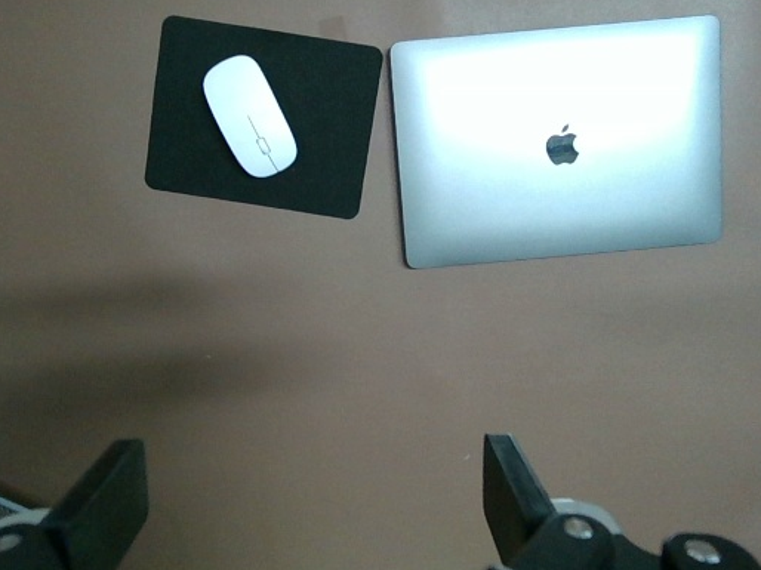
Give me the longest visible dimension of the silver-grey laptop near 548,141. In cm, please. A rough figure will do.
It measures roughly 30 cm.

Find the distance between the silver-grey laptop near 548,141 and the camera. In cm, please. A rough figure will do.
53 cm from the camera.

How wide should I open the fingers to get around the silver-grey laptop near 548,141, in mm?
Approximately 207 mm.

